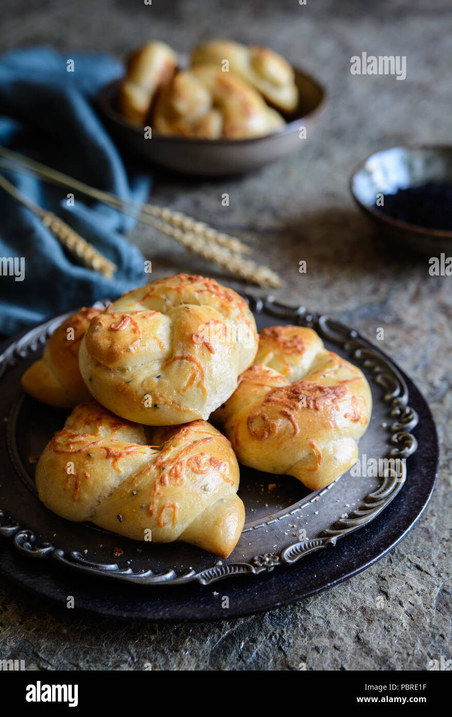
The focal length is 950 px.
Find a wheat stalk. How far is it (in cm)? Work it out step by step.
Location: (222, 257)
Edge pixels: (152, 223), (280, 284)
Apparent size = sqrt((280 - 152)^2 + (284 - 223)^2) = 142 px
Actual size ≈ 9.5 cm
Depth = focal length * actual size / apparent size = 950 * 9.5 / 142 = 63.6 cm
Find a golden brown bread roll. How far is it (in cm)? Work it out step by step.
Location: (143, 479)
Edge pixels: (42, 454), (242, 505)
Apparent size = sqrt((242 - 42)^2 + (505 - 454)^2) = 206 px
Actual size ≈ 9.9 cm
Depth = focal length * actual size / apparent size = 950 * 9.9 / 206 = 45.7 cm
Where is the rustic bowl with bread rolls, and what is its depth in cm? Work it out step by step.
Location: (211, 107)
Edge pixels: (99, 104), (319, 107)
Apparent size = sqrt((319 - 99)^2 + (107 - 104)^2) = 220 px
Actual size ≈ 16.1 cm
Depth = focal length * actual size / apparent size = 950 * 16.1 / 220 = 69.5 cm
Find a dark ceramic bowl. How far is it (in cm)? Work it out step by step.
Location: (218, 149)
Edge pixels: (118, 138), (310, 130)
Apparent size = sqrt((310 - 118)^2 + (138 - 130)^2) = 192 px
Actual size ≈ 14.1 cm
Depth = focal length * actual size / apparent size = 950 * 14.1 / 192 = 69.8 cm
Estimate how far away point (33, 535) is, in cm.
45.9
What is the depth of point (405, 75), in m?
0.916
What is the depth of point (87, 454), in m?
0.458
